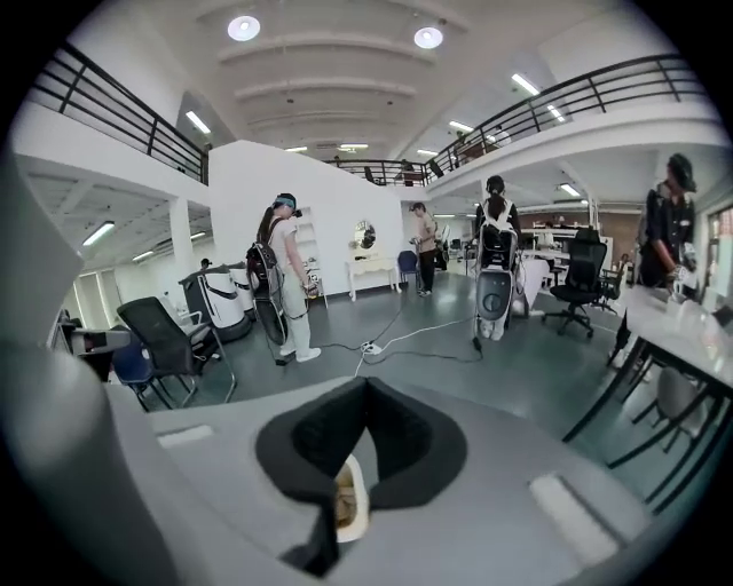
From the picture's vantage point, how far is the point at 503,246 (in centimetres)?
115.6

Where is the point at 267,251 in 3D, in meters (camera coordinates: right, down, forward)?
(-0.773, -0.324, 1.201)

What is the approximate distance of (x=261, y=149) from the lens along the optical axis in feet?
8.009

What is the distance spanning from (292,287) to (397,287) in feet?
8.195

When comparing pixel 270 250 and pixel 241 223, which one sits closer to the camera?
pixel 270 250

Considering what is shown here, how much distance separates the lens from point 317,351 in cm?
169.4

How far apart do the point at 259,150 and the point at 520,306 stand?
5251 mm

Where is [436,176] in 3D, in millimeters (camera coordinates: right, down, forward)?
(2367, -4037, 5104)

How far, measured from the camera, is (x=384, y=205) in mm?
3510

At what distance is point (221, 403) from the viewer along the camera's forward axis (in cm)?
101.5

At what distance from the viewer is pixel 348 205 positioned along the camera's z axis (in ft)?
10.644

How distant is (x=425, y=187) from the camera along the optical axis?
16.256 feet

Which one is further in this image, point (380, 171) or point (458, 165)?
point (380, 171)

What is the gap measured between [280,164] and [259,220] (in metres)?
1.162

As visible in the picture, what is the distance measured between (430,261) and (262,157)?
3.742 meters

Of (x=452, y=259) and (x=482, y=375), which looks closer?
(x=482, y=375)

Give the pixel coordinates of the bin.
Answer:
(346, 504)

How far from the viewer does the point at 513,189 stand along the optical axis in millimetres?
3573
